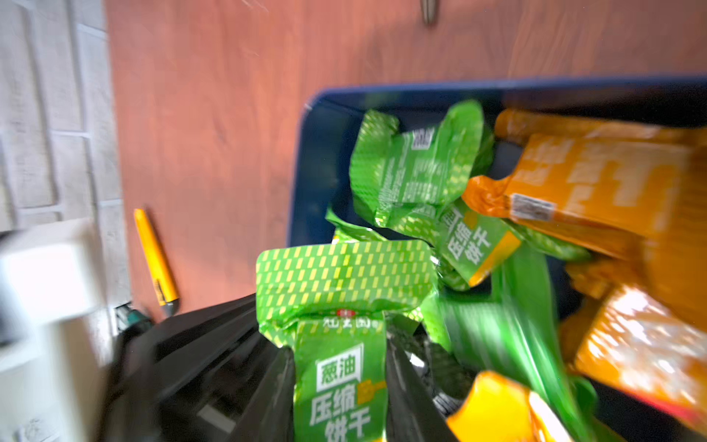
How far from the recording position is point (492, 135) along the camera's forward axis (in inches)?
4.62

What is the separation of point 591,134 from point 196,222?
0.343 meters

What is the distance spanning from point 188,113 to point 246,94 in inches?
4.01

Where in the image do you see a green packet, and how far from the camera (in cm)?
(340,290), 7.8 cm

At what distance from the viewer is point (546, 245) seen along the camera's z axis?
98 mm

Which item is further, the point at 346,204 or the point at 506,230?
the point at 346,204

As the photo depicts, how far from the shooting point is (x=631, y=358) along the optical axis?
0.264 feet

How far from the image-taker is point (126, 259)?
1.644 feet

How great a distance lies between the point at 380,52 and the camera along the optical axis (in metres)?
0.161

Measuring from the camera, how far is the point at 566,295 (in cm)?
11.1

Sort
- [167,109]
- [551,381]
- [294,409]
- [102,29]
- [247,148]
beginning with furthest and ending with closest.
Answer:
[102,29], [167,109], [247,148], [551,381], [294,409]

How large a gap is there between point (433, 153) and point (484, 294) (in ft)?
0.226

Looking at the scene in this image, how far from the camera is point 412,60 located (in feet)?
0.500

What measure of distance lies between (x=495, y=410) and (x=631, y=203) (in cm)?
8.2

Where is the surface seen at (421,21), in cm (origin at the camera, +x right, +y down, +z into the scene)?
(4.5, -10.9, 14.7)

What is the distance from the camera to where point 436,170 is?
0.397ft

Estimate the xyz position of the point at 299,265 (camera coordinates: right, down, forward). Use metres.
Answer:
(-0.015, 0.014, 0.081)

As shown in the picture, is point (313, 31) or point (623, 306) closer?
point (623, 306)
